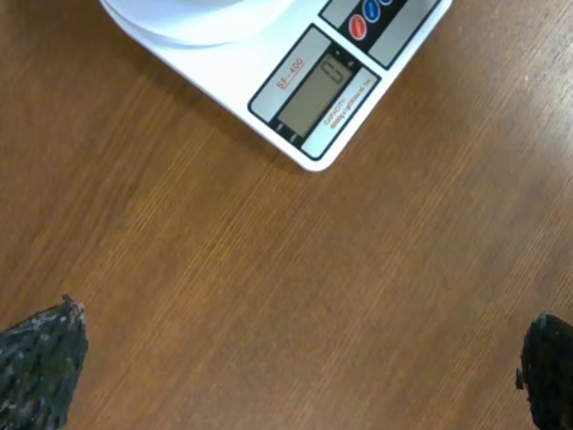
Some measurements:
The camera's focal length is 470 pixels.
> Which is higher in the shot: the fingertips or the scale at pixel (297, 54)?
the scale at pixel (297, 54)
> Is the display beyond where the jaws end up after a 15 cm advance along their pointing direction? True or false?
true
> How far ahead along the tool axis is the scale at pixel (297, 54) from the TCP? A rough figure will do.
22 cm
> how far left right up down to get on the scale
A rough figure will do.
left by 1 cm, up by 1 cm
